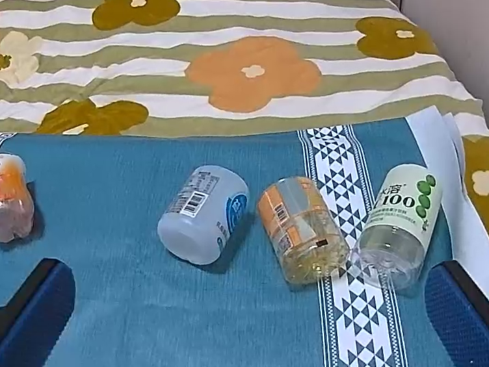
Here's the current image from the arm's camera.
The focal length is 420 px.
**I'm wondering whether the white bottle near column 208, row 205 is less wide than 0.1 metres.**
yes

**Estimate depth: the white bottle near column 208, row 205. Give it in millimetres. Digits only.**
352

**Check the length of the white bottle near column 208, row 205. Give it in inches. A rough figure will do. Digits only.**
4

